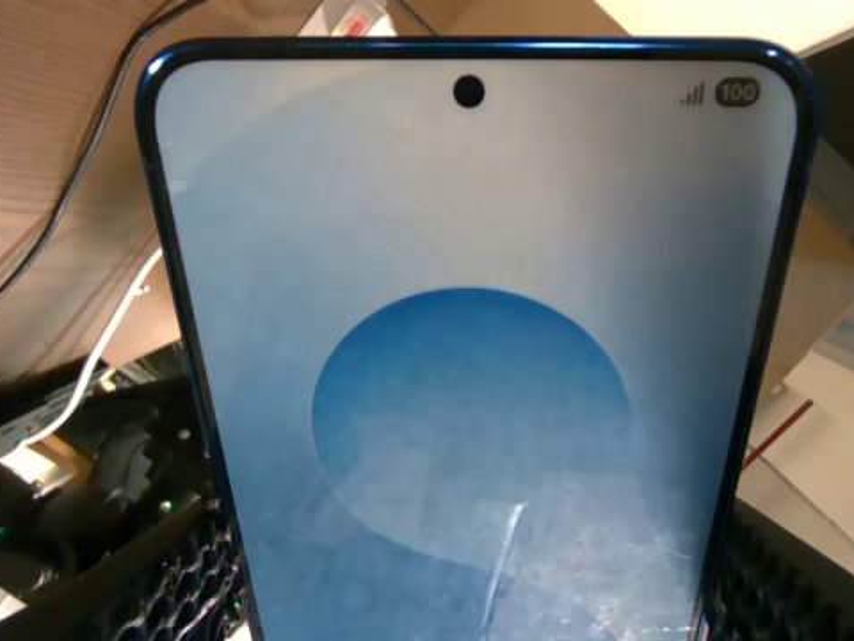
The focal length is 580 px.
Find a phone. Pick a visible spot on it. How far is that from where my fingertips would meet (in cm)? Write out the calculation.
Where the fingertips would meet: at (470, 526), depth ~ 9.5 cm
Phone: at (477, 219), depth ~ 7.0 cm
Ahead = object depth - fingertip depth = 7.0 - 9.5 = -2.5 cm
Right of the fingertips ~ 0.1 cm
Down from the fingertips ~ -4.6 cm
Distance = sqrt(ahead**2 + right**2 + down**2) = sqrt((-2.5)**2 + 0.1**2 + (-4.6)**2) = 5.2 cm
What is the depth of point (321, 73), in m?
0.06
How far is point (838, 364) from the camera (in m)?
2.85
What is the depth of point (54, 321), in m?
0.49
